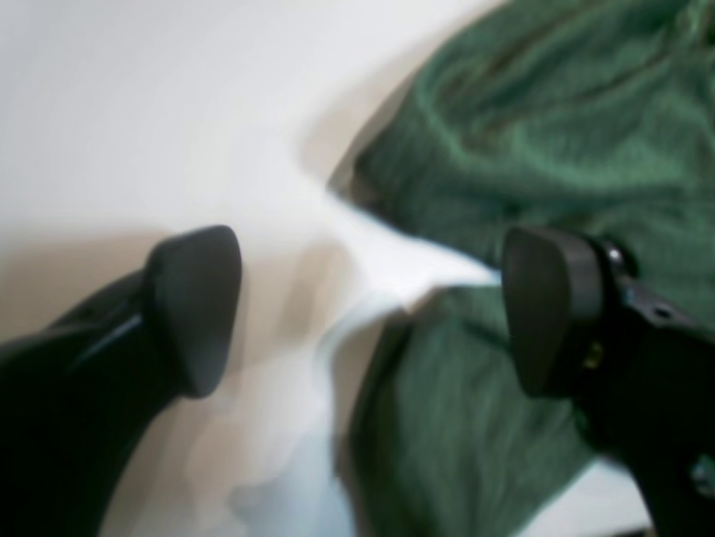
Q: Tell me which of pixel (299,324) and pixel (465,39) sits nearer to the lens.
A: Pixel (299,324).
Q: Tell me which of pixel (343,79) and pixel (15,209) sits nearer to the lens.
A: Pixel (15,209).
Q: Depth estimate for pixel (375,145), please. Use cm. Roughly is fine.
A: About 16cm.
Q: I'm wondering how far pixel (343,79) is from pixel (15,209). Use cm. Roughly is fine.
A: About 11cm.
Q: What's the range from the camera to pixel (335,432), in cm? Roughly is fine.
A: About 14cm.
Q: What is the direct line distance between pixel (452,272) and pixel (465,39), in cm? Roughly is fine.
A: About 11cm.
